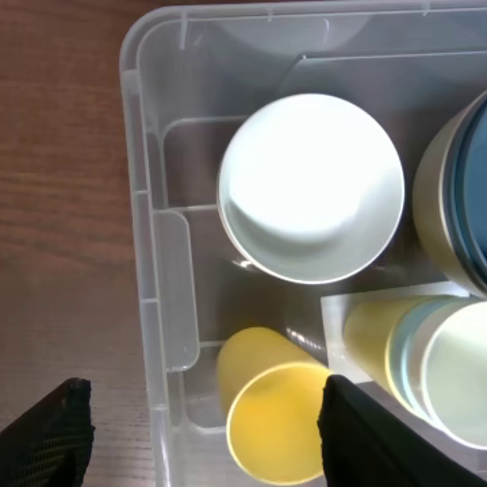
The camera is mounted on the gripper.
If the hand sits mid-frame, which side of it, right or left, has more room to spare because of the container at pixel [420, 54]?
Left.
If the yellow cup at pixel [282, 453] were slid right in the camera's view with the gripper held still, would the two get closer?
No.
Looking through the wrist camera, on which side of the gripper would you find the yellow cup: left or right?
Right.
